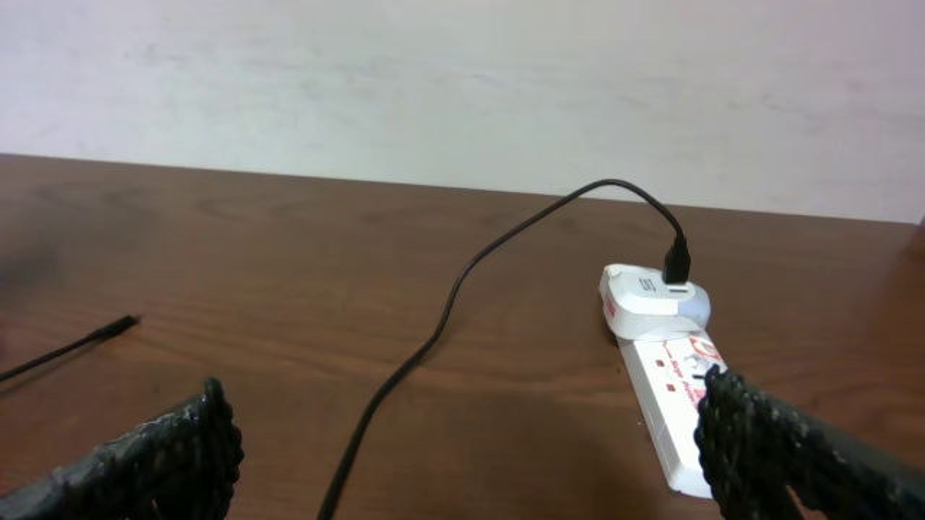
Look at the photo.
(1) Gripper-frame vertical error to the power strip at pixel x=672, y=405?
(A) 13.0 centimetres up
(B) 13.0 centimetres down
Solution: (B)
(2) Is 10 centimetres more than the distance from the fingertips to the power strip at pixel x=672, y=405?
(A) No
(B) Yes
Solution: (A)
